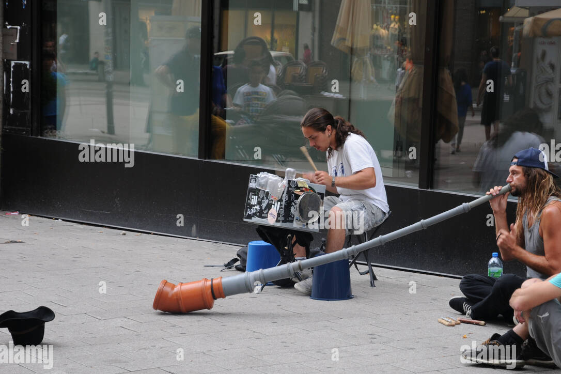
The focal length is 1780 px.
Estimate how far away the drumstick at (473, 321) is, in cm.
1296.9
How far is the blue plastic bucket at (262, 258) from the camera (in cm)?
1507.0
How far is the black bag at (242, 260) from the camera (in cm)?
1628.1
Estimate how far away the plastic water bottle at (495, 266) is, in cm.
1506.2
